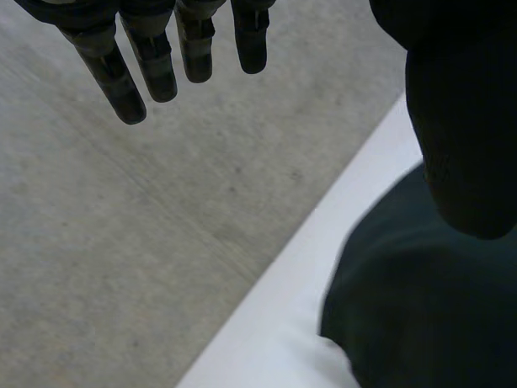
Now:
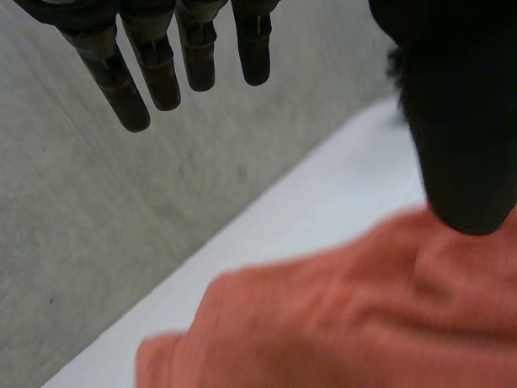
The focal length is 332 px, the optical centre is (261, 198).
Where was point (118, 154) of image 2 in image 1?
[168, 187]
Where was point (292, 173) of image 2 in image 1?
[352, 164]
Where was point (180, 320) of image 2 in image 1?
[257, 348]
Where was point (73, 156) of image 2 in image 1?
[127, 198]
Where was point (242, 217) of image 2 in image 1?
[308, 223]
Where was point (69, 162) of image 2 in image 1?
[124, 206]
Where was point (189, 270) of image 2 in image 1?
[261, 291]
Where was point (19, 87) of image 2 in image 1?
[68, 146]
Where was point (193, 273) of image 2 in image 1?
[265, 294]
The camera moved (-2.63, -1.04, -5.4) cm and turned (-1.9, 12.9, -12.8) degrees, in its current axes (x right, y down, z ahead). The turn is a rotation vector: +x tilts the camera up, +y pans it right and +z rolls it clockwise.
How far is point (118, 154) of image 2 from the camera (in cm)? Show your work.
In image 1: (168, 187)
Lens distortion: small
Corrected for the turn = (168, 187) rotated by (1.9, -12.9, 12.8) degrees = (87, 143)
Disparity in x = 87 − 118 = -31 px
Pixels from centre = 87 − 261 = -174 px
Depth = (focal length × move right − pixels from centre × move ahead) ÷ disparity = (332 × (-2.63) − (-174) × (-5.4)) ÷ (-31) = (-873.16 − 939.6) ÷ (-31) = -1812.76 ÷ (-31) = 58.5 cm
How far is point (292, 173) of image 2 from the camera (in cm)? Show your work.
In image 1: (352, 164)
Lens distortion: small
Corrected for the turn = (352, 164) rotated by (1.9, -12.9, 12.8) degrees = (282, 167)
Disparity in x = 282 − 292 = -10 px
Pixels from centre = 282 − 261 = 21 px
Depth = (focal length × move right − pixels from centre × move ahead) ÷ disparity = (332 × (-2.63) − 21 × (-5.4)) ÷ (-10) = (-873.16 − (-113.4)) ÷ (-10) = -759.76 ÷ (-10) = 76.0 cm
